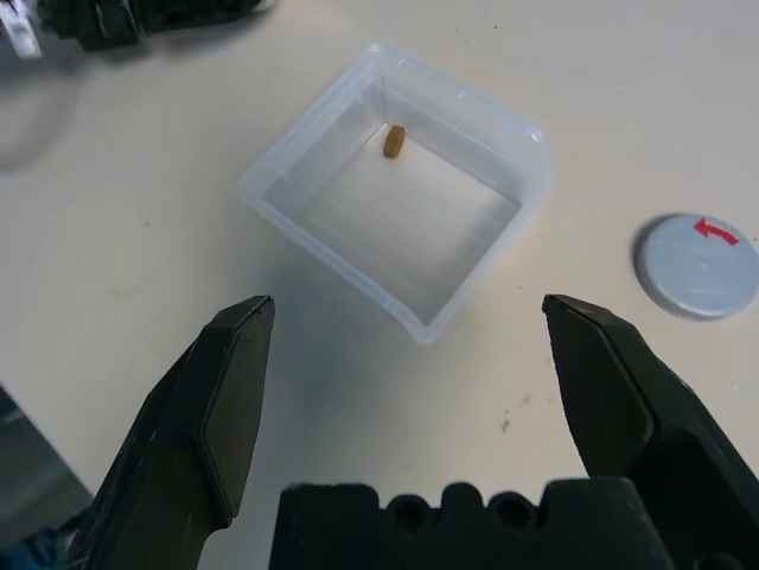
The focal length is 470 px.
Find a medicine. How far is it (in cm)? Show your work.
Location: (396, 140)
Edges: (387, 158), (400, 126)
Size in pixels = √((400 − 387)² + (158 − 126)²) = 35 px
True size ≈ 1.8 cm
Depth = focal length × true size / size in pixels = 470 × 1.8 / 35 = 24.2 cm
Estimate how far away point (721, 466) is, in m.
0.068
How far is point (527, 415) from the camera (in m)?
0.194
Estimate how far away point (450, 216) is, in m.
0.232
